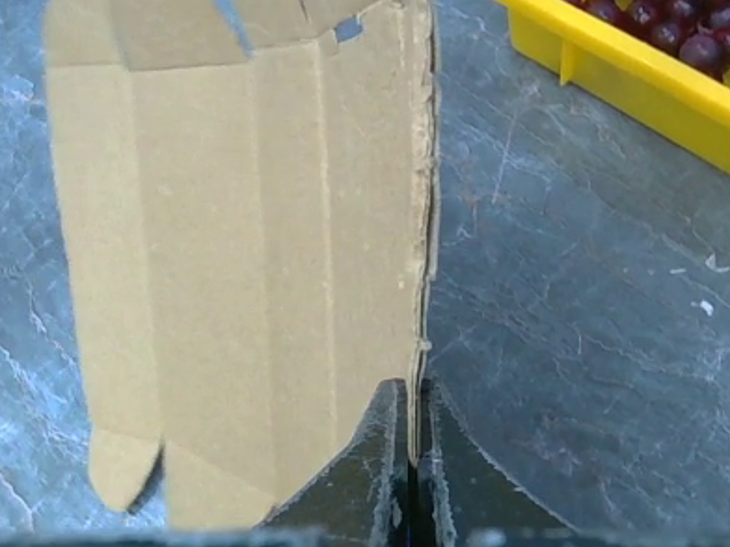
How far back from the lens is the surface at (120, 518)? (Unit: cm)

Around 35.8 cm.

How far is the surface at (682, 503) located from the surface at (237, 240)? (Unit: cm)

Roughly 22.3 cm in a straight line.

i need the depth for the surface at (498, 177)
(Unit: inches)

It's about 15.8 in away.

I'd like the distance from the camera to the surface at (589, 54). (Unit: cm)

Around 37.9 cm.

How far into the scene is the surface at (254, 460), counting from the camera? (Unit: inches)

It's 11.6 in away.

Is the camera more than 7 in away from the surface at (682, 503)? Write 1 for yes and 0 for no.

1

